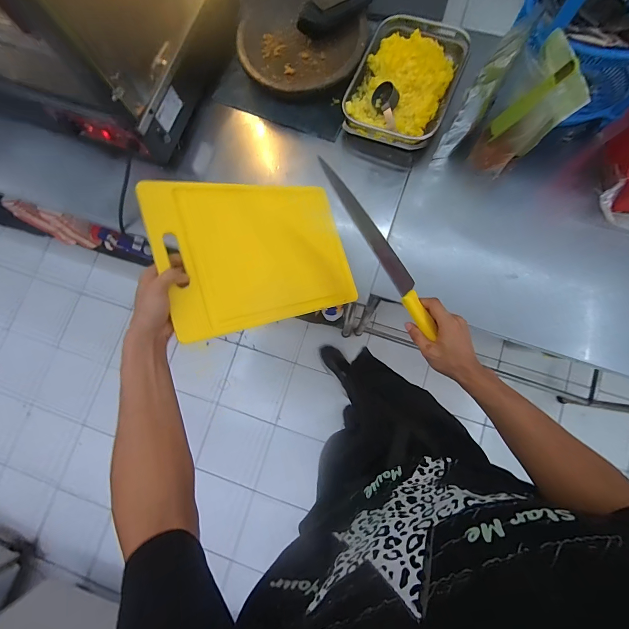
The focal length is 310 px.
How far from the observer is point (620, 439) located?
1393mm

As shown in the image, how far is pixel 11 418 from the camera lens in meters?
1.510

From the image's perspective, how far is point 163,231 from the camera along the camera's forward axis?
44.6cm

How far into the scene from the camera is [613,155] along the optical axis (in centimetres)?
63.0

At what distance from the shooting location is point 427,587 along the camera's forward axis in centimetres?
20.5

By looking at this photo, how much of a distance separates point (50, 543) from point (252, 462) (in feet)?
3.107

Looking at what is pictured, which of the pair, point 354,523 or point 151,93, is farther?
point 151,93

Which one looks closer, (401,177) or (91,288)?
(401,177)

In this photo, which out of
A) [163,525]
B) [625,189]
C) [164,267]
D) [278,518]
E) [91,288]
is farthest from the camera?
[91,288]

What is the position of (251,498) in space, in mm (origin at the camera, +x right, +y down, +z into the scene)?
(-280, 825, 1371)

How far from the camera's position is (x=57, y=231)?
1.394m

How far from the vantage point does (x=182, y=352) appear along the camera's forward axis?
1451mm

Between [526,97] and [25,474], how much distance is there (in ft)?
7.366

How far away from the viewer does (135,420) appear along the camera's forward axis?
372mm

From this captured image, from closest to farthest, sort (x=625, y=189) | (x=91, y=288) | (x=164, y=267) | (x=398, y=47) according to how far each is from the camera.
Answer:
(x=164, y=267) → (x=625, y=189) → (x=398, y=47) → (x=91, y=288)

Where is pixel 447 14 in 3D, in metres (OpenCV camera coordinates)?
(0.730, -1.639, 1.678)

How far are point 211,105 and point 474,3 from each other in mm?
1778

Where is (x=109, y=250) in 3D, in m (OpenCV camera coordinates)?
(-1.002, -0.310, 1.496)

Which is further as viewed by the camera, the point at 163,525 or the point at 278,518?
the point at 278,518

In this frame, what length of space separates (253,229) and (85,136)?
52.0cm

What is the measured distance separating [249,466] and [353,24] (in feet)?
5.155

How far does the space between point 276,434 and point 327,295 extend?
1.065 metres

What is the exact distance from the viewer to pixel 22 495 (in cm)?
141.7
